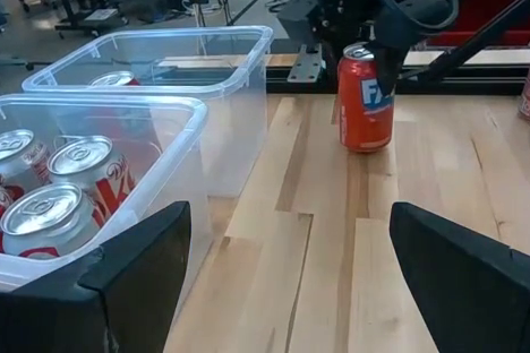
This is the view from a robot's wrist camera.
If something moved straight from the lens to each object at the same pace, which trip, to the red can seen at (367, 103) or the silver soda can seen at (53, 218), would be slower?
The red can.
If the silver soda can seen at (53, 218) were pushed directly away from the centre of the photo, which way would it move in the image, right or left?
Left.
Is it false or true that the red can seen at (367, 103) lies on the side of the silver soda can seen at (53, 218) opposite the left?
True.
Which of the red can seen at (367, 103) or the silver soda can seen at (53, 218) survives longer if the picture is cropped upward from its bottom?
The red can.
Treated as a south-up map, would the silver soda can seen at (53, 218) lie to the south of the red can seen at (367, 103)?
No.
